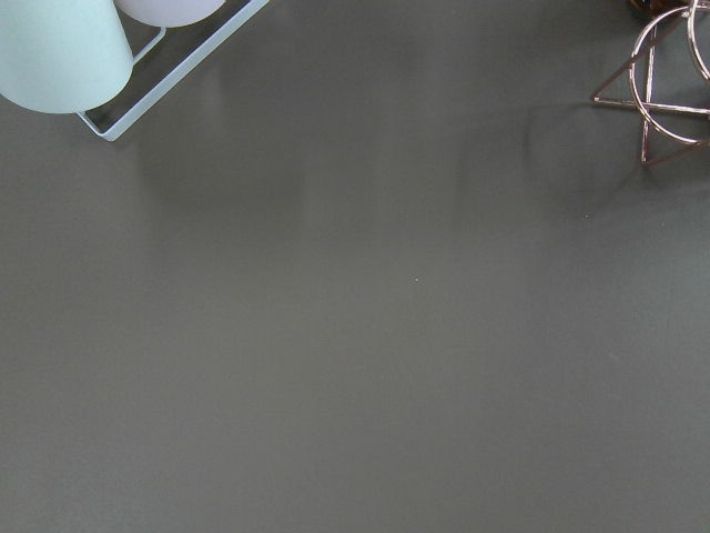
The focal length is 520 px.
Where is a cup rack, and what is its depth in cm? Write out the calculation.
Pixel: (173, 50)
Edges: (152, 34), (187, 73)
Size in pixels = sqrt((187 - 152)^2 + (73 - 34)^2) = 52 px
Actual size: about 3.8 cm
Depth = focal length * actual size / size in pixels = 520 * 3.8 / 52 = 38.0 cm
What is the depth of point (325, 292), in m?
0.372
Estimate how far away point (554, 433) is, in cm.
36.7
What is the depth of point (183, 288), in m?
0.373
